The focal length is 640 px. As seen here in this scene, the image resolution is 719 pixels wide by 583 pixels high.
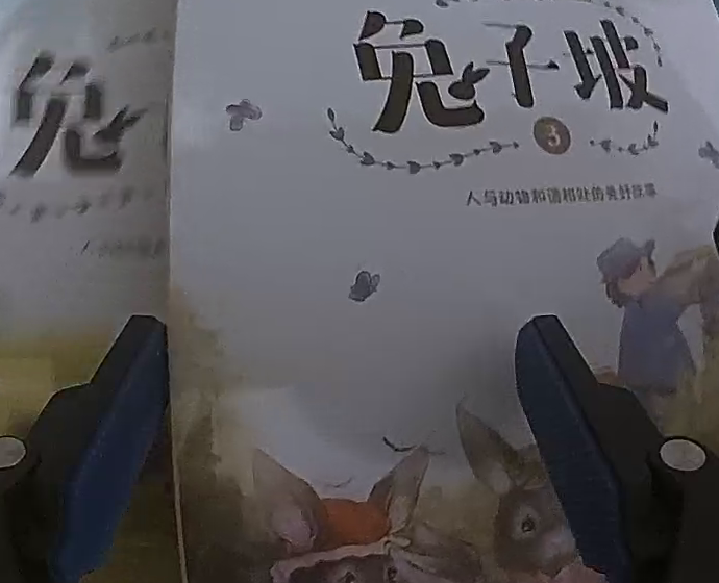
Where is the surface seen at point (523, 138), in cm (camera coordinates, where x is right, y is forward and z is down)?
(3.9, 14.4, -3.5)

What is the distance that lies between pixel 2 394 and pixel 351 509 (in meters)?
0.076

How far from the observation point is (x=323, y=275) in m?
0.128

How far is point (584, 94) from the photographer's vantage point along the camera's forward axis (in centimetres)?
15.2

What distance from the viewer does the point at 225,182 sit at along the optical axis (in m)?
0.128

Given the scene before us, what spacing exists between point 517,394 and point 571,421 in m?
0.038

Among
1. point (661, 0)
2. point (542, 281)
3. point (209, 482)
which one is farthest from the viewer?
point (661, 0)

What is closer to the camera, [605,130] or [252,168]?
[252,168]

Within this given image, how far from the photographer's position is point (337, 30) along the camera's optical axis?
0.140 metres

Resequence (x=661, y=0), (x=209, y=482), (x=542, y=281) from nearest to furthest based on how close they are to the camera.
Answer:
1. (x=209, y=482)
2. (x=542, y=281)
3. (x=661, y=0)

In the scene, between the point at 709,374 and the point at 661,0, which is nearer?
the point at 709,374

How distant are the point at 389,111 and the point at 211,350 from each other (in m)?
0.065

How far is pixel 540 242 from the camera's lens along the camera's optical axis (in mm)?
140

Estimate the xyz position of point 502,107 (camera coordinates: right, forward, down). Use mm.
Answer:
(34, 145, -43)

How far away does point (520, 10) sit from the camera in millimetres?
154

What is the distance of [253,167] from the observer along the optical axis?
0.130m

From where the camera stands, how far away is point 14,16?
0.138m

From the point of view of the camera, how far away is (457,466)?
12.6 cm

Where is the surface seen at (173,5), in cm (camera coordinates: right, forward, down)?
(-5.1, 15.5, -7.6)

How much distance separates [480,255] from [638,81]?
0.073 meters

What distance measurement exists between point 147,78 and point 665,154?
136 millimetres

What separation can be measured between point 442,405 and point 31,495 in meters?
0.080
